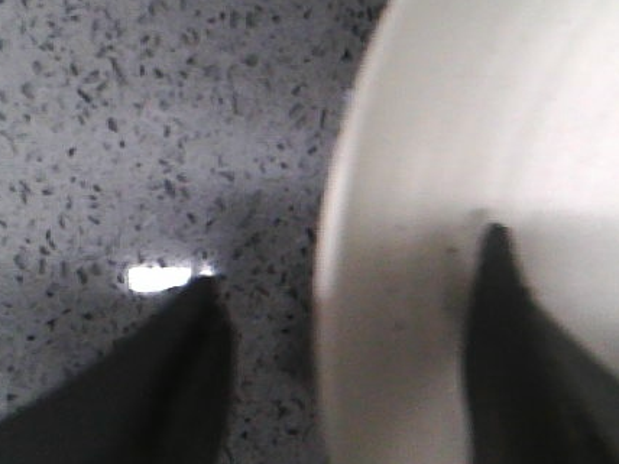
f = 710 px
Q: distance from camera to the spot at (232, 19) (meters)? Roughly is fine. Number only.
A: 0.14
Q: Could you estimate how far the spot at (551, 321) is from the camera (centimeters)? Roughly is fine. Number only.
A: 10
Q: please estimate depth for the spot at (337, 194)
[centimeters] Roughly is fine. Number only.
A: 11
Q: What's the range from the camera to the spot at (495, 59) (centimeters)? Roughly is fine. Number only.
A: 12
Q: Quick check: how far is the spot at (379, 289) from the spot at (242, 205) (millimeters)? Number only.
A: 36
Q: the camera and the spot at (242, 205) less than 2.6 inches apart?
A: no
